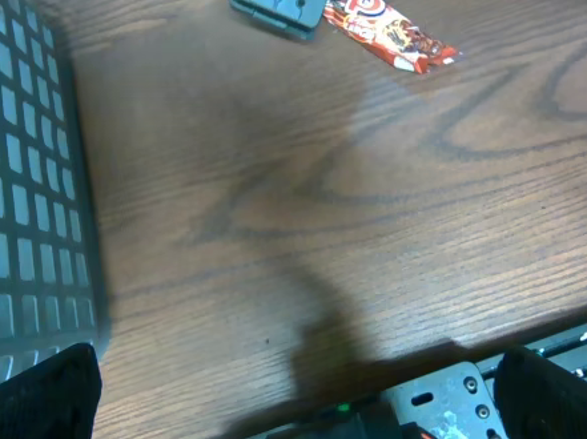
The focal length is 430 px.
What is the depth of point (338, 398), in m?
0.339
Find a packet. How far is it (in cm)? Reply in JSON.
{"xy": [389, 36], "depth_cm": 38.9}
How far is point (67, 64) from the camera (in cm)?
41.4
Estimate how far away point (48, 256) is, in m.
0.296
